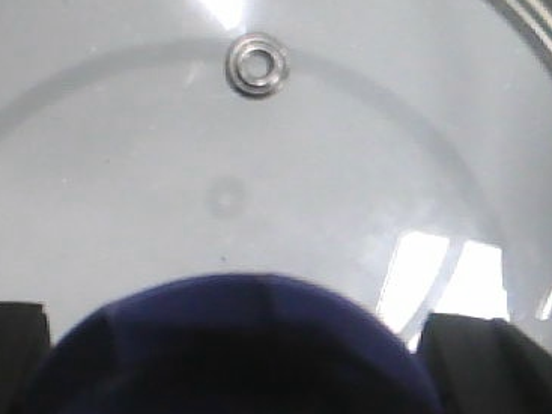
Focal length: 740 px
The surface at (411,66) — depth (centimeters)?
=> 18.6 centimeters.
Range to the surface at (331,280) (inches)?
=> 7.9 inches.
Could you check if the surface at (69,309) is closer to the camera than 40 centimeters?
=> Yes.
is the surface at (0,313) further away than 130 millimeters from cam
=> No.
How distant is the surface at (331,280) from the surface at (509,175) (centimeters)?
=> 5.4 centimeters.
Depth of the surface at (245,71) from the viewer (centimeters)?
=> 18.3 centimeters.
